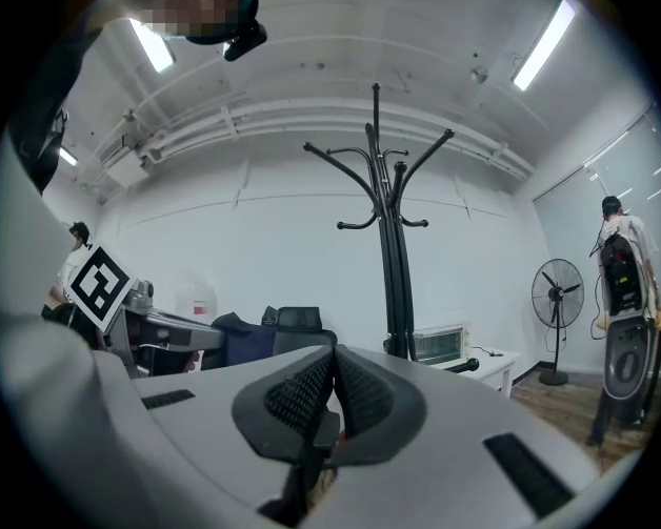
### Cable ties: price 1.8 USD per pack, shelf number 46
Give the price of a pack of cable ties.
1.8 USD per pack

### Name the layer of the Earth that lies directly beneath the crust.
The mantle

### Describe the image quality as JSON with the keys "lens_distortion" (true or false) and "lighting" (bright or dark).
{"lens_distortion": true, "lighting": "bright"}

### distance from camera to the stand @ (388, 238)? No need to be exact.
About 1ft

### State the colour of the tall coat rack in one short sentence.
The coat rack is black.

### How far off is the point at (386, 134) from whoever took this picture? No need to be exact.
About 4ft

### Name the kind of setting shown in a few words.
An indoor office or workroom

